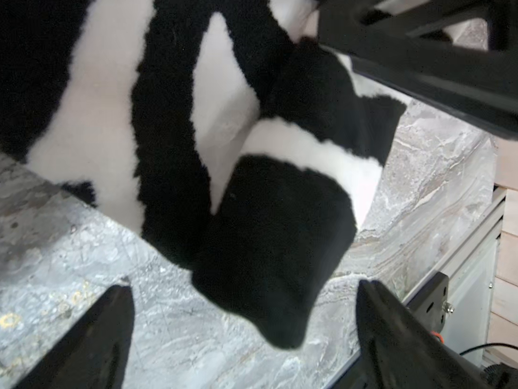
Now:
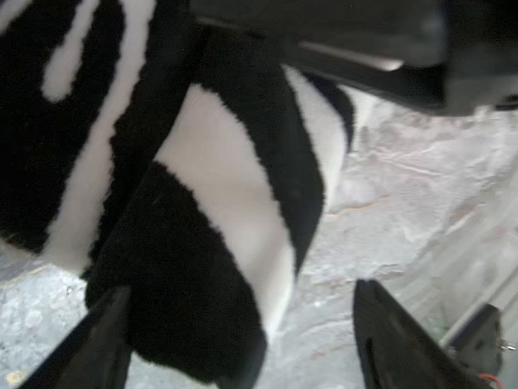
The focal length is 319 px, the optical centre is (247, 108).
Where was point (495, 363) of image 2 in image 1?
[439, 323]
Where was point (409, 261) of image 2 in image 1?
[385, 228]
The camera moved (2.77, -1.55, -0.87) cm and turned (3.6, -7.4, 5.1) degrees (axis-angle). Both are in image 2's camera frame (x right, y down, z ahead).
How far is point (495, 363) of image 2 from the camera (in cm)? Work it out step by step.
Same point in image 1: (439, 323)
Lens distortion: small, but non-square pixels can throw off triangulation
Depth by eye ≈ 31.5 cm
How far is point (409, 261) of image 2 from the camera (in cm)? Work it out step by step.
Same point in image 1: (385, 228)
Lens distortion: small, but non-square pixels can throw off triangulation
Depth by eye ≈ 24.3 cm
